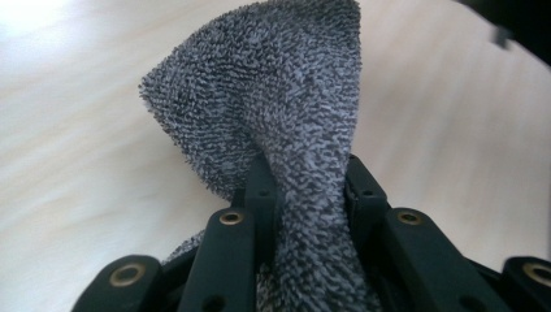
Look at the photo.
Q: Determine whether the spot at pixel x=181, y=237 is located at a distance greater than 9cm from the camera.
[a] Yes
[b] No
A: a
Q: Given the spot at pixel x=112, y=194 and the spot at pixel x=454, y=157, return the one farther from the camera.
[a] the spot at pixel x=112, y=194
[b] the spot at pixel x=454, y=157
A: b
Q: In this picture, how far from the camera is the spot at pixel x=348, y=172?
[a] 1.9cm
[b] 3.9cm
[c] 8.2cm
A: c
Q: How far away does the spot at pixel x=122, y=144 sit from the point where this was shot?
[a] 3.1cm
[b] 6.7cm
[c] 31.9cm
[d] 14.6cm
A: d
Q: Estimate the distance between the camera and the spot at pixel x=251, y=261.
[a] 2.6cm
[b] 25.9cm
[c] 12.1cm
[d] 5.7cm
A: d
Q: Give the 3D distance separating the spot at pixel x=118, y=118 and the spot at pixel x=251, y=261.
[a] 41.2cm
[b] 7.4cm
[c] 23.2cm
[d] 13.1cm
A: d
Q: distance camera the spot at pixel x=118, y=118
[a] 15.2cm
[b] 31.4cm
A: a
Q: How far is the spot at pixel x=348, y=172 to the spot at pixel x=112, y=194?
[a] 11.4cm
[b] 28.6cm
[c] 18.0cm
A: a
